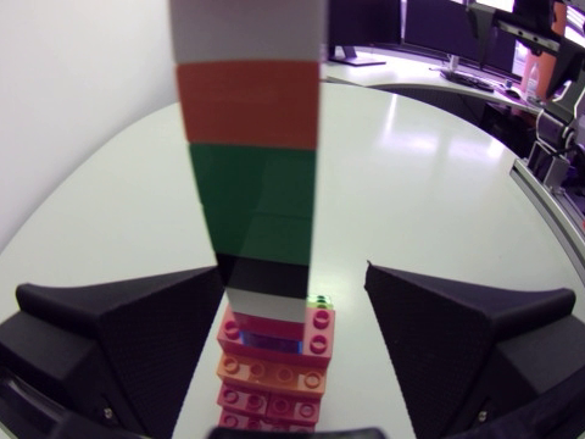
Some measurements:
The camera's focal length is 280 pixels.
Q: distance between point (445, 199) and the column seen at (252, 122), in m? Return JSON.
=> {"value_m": 0.389}
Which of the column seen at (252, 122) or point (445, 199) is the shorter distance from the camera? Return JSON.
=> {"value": "column seen at (252, 122)"}
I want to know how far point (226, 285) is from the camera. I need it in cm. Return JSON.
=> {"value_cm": 9.8}
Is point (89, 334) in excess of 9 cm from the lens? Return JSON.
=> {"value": false}
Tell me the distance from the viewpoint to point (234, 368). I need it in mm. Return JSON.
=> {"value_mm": 138}
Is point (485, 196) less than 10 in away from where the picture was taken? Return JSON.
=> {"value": false}
